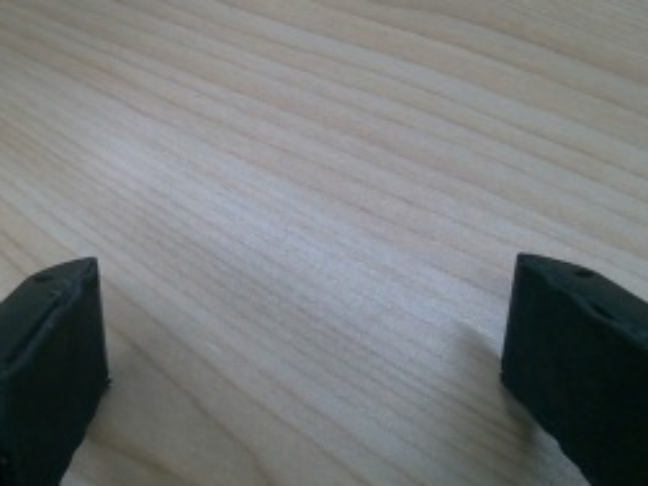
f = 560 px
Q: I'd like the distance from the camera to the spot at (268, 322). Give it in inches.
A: approximately 4.2 in
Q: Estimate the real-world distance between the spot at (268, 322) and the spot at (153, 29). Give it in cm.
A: approximately 8.9 cm
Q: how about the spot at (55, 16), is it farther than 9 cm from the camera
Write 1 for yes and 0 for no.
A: 1
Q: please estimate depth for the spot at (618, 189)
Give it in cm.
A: approximately 13.0 cm
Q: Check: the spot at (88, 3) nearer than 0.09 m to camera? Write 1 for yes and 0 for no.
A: 0
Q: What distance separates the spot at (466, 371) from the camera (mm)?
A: approximately 105 mm
